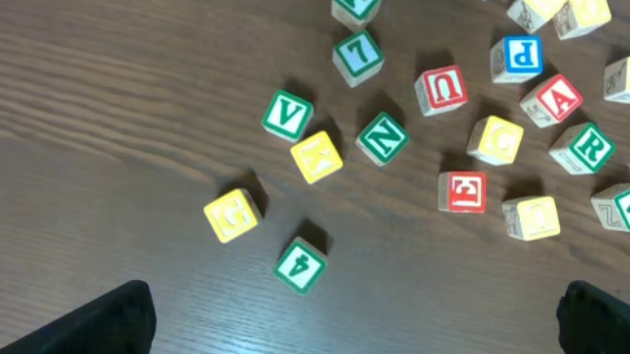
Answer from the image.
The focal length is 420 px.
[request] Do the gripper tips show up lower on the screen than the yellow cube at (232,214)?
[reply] Yes.
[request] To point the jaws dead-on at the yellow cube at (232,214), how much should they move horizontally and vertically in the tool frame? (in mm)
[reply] Shift 87 mm to the left and 100 mm down.
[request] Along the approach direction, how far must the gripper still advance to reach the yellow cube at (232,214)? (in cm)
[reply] It's 18.6 cm.
